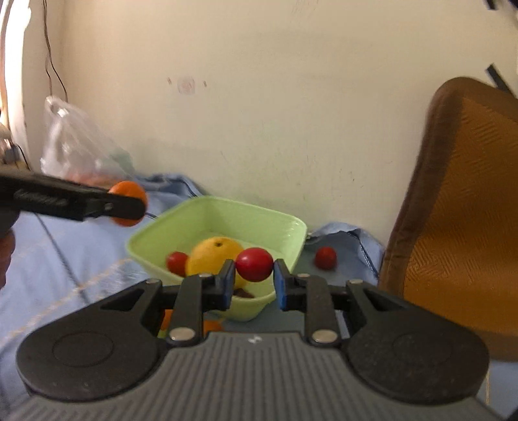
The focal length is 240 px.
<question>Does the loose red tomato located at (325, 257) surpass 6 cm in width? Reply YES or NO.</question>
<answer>NO</answer>
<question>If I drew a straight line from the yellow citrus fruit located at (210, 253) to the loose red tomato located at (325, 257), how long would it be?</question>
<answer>~152 mm</answer>
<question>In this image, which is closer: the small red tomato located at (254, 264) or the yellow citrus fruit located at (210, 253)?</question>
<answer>I'd say the small red tomato.</answer>
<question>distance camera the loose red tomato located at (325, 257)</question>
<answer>295 mm.</answer>
